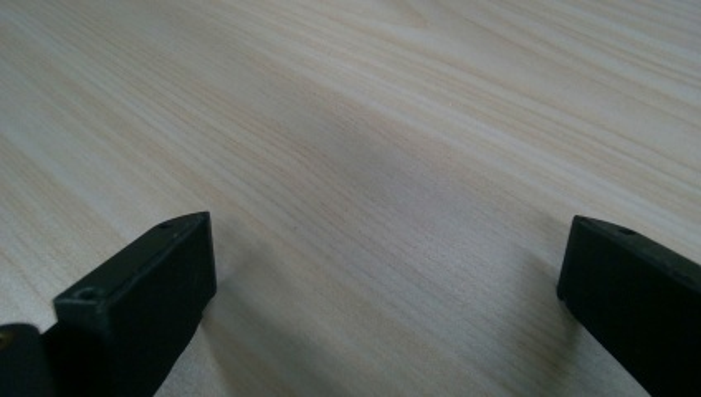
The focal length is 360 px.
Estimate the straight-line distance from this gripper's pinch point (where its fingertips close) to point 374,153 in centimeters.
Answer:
2.5

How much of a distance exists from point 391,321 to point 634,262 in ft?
0.183

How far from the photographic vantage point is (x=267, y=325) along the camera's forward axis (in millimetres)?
97

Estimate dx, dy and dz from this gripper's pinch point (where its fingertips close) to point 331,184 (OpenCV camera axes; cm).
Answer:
(-1.5, -1.3, 0.2)

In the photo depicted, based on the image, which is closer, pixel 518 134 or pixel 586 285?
pixel 586 285

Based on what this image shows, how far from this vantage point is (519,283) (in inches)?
3.97

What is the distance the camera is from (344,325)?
9.6cm

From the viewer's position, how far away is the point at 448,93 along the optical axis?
0.131 m

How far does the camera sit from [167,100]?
5.14 inches

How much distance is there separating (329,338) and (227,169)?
2.45 inches

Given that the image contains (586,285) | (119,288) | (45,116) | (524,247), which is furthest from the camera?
(45,116)

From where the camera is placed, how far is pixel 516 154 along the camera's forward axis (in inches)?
4.69

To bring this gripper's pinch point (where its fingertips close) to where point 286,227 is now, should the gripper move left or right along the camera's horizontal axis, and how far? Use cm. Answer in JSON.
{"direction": "left", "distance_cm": 2.8}

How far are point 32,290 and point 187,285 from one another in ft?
0.212

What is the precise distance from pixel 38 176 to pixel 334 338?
0.110 meters

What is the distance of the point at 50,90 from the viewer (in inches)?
5.24

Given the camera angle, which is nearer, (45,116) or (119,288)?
(119,288)

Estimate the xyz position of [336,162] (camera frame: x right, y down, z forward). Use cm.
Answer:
(-0.4, -1.2, 11.8)

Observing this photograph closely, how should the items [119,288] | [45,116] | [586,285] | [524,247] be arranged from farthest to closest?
[45,116] → [524,247] → [586,285] → [119,288]

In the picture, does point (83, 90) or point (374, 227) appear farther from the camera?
point (83, 90)

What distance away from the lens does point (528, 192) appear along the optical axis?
4.45 inches

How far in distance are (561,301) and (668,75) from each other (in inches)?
4.08

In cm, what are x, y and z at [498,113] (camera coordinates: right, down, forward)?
(5.3, -3.1, 12.7)

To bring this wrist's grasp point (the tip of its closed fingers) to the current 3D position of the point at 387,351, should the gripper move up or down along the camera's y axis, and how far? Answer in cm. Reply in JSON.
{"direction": "down", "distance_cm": 3.1}

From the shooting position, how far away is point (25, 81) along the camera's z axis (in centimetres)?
13.5

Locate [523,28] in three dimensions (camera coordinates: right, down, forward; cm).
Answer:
(7.1, -7.0, 14.6)

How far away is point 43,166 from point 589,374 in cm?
17.5
